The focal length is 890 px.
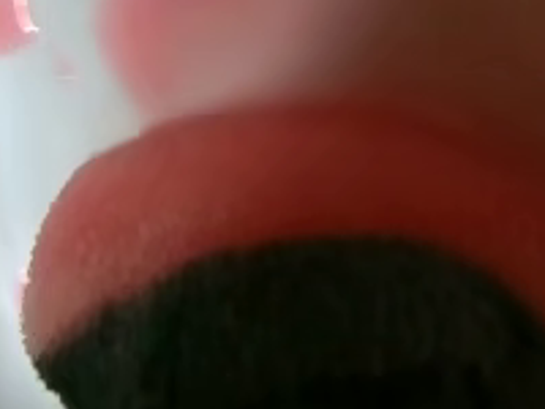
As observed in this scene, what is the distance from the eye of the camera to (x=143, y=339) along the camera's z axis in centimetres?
8.1

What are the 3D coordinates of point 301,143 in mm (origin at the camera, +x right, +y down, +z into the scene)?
(3, -6, 82)

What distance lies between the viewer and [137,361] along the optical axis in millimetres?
81

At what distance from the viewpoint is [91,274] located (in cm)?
8.7

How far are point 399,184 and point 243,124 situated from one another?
0.02 meters

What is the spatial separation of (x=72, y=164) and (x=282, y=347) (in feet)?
0.11

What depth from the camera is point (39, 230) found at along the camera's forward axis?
98 millimetres

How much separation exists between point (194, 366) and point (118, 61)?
0.107 ft

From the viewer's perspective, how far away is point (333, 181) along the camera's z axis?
80 mm

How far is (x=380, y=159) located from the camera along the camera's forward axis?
0.08 metres

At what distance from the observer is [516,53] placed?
0.254ft

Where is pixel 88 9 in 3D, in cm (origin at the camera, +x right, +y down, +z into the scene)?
(-1.8, -2.0, 9.2)

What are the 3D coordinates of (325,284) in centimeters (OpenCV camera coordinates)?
(0.5, 0.7, 7.7)

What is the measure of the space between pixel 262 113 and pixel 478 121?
0.068 feet

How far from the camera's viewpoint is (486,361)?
0.08 metres

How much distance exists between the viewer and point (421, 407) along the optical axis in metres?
0.07
